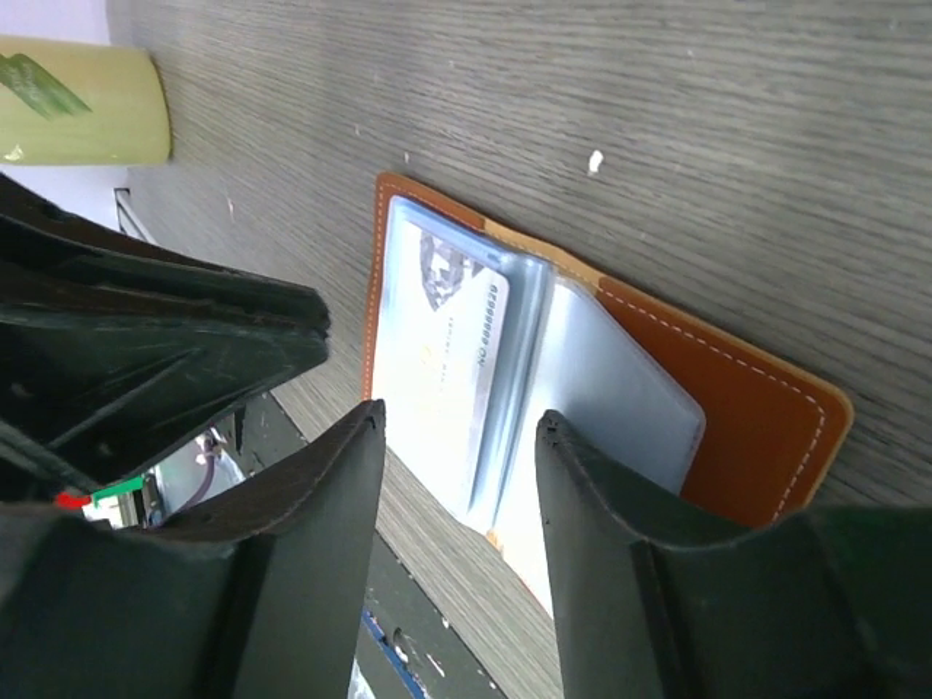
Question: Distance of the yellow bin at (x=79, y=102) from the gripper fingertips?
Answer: 38.5 cm

